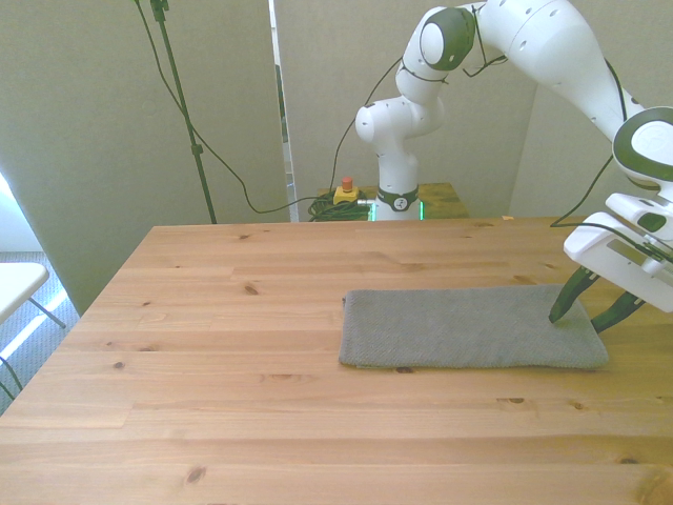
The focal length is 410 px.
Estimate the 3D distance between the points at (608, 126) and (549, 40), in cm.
17.6
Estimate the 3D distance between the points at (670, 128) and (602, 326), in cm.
29.1
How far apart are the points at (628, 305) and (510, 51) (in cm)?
43.8
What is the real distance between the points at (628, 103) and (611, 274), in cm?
28.5
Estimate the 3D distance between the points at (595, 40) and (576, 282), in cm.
36.5
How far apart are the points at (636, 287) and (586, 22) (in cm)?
39.3
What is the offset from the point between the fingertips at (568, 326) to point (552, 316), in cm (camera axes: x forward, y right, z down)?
-1.9, -3.5, -1.9
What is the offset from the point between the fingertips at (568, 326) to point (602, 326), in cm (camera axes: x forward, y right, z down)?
-1.2, 4.5, -0.2
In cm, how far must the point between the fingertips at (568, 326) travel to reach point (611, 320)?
5.8
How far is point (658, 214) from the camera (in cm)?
51.4
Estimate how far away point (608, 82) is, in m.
0.65
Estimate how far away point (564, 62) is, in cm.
61.9
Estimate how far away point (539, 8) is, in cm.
61.3
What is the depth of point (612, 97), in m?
0.65
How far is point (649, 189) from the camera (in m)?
0.64
